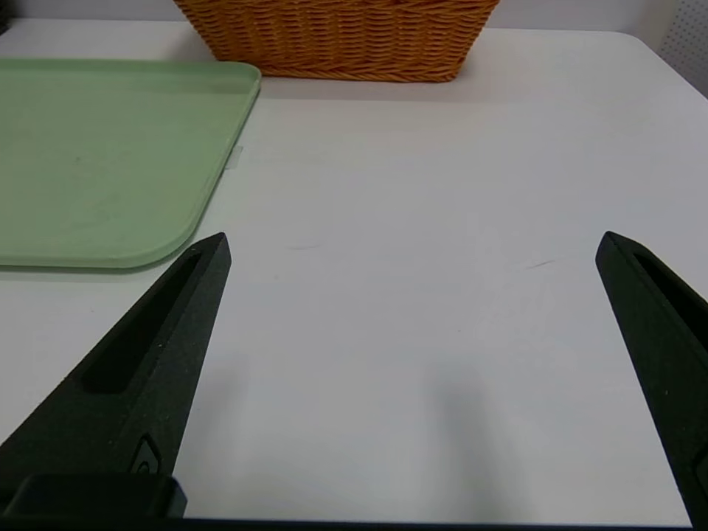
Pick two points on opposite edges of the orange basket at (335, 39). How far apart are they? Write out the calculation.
True span ≈ 23.7 cm
Edge pixels: (205, 40), (473, 40)
Apparent span = 473 − 205 = 268 px
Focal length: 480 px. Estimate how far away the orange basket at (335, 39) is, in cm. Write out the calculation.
Depth = focal length × true span ÷ apparent span = 480 × 23.7 ÷ 268 = 42.4 cm
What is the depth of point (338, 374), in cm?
20.4
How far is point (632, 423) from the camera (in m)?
0.189
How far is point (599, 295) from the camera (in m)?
0.243
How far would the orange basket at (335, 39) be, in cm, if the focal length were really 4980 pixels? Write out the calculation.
Depth = focal length × true span ÷ apparent span = 4980 × 23.7 ÷ 268 = 440.4 cm
